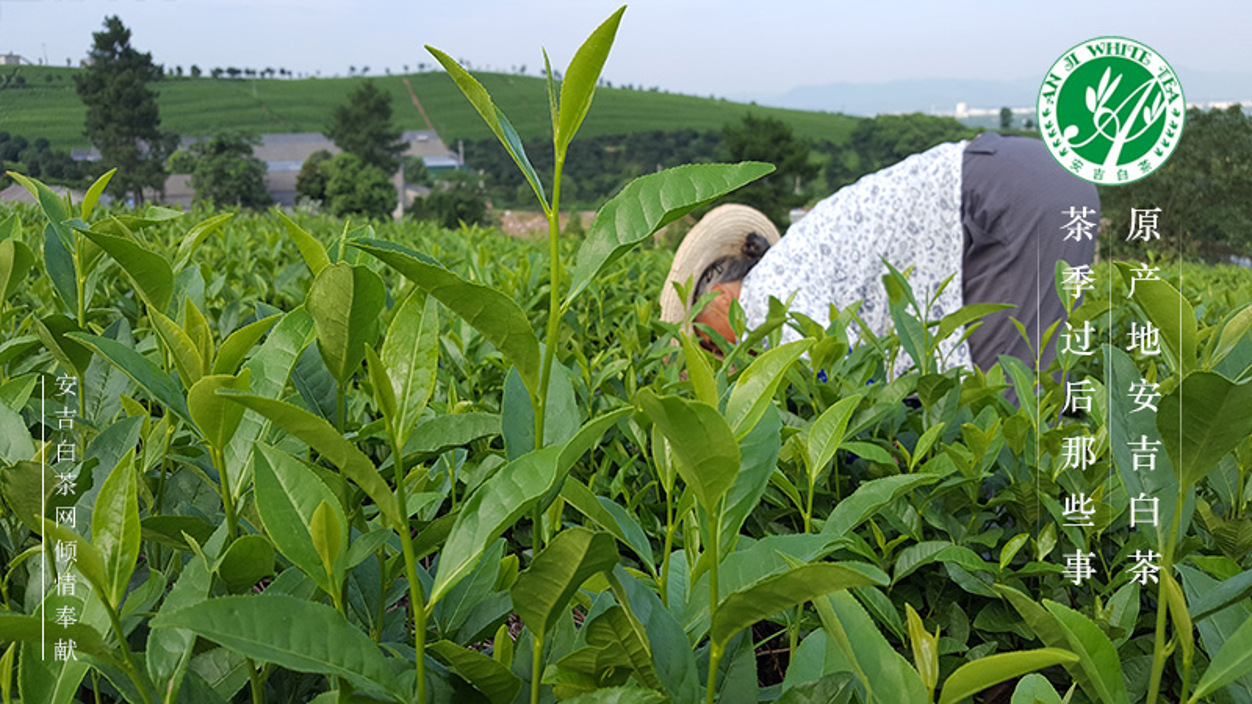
estimated depth of the straw sun hat (centimetres) = 252
